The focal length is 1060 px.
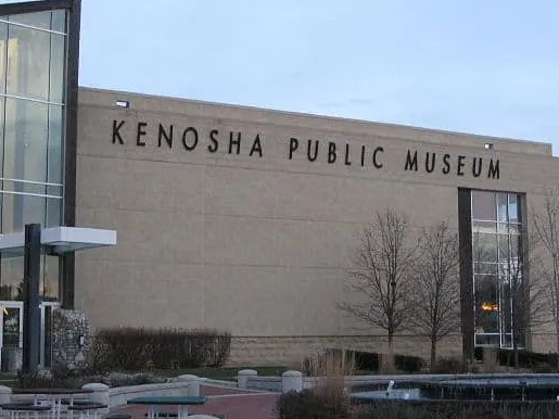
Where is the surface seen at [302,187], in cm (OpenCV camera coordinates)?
(98, -95, 4564)

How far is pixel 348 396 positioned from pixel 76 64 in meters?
25.1

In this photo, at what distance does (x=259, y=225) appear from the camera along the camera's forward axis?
4432 centimetres

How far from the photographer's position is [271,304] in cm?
4437

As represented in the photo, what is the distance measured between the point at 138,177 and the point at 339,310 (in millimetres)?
10710

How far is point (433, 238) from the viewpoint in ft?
158

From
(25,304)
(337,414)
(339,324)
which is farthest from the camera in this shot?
(339,324)

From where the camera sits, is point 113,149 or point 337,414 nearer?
point 337,414

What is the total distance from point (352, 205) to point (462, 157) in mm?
6933

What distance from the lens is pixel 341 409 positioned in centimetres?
1530

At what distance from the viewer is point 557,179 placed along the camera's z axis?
5356 centimetres

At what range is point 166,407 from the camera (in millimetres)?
22969

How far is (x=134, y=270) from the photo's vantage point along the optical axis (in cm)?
4126

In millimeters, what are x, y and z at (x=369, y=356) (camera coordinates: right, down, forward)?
(3389, 5528, 40067)

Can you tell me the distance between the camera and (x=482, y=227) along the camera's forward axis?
5109 centimetres

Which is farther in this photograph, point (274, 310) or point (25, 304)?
point (274, 310)

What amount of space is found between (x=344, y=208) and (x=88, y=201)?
464 inches

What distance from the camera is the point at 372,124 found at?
4849cm

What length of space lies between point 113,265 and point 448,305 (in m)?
14.0

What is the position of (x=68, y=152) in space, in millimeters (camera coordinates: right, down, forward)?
(-7665, -2077, 38913)

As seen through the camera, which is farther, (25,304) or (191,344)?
(191,344)

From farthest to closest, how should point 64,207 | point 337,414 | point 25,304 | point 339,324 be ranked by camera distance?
1. point 339,324
2. point 64,207
3. point 25,304
4. point 337,414

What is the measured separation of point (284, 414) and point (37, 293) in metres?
13.1
